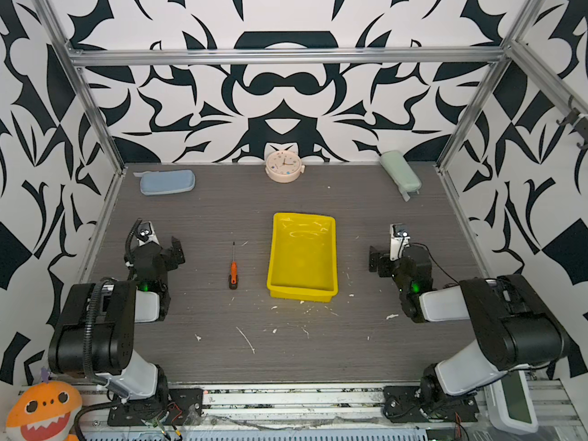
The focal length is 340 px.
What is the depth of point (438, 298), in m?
0.652
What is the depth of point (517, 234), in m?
0.914
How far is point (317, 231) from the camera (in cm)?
105.4
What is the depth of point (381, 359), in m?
0.824
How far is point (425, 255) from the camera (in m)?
0.741
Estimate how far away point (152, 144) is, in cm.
121.2
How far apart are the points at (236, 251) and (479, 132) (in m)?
0.850
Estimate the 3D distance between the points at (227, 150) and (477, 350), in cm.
94.4
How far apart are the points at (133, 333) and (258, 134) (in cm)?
81.0
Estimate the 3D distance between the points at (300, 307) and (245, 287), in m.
0.155
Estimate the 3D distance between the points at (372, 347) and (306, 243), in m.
0.333
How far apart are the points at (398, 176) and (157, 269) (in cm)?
84.0
